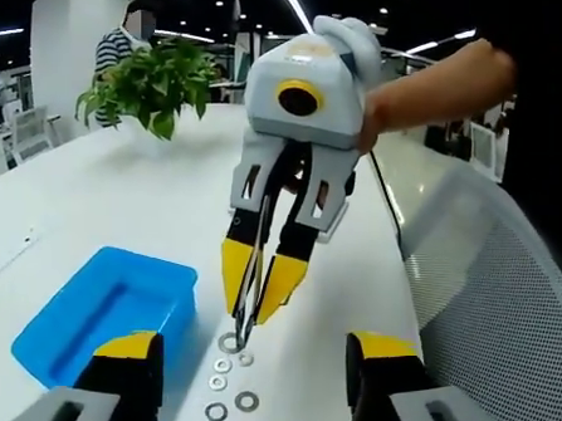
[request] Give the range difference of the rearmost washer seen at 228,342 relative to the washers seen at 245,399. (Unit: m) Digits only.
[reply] 0.050
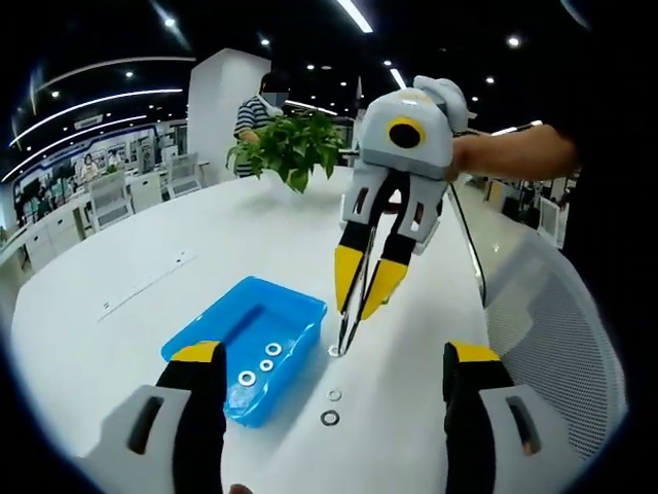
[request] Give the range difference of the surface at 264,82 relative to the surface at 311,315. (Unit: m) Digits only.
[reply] 1.015
